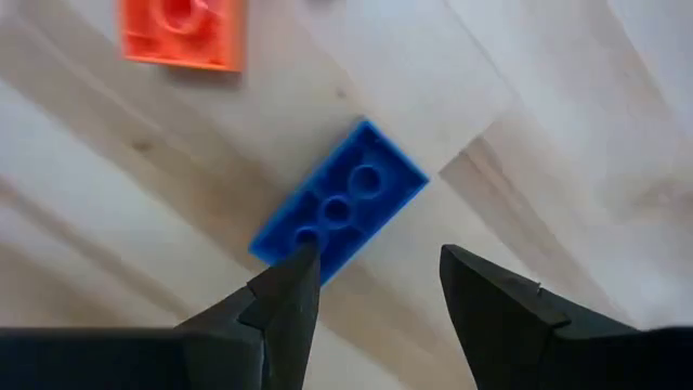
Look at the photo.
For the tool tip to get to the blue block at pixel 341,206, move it 0.6 in to the left, 0.2 in up and 1.0 in forward.
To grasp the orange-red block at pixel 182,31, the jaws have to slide left.
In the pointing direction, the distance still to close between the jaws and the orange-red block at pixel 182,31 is 0.9 in.
